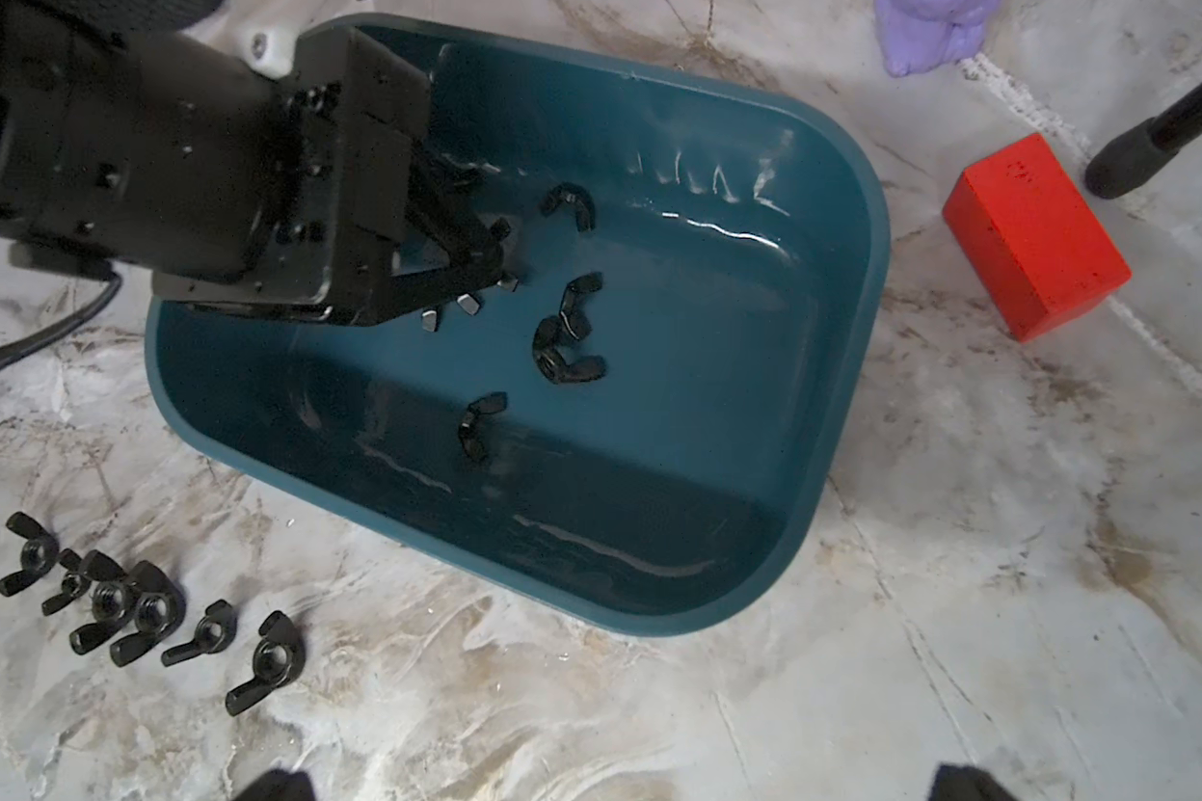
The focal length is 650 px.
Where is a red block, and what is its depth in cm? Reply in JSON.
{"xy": [1035, 238], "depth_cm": 21.9}
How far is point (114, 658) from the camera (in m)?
0.266
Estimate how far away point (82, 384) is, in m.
0.319
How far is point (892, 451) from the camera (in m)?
0.242
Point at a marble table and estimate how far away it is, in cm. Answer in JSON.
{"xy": [1016, 657], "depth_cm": 22.0}
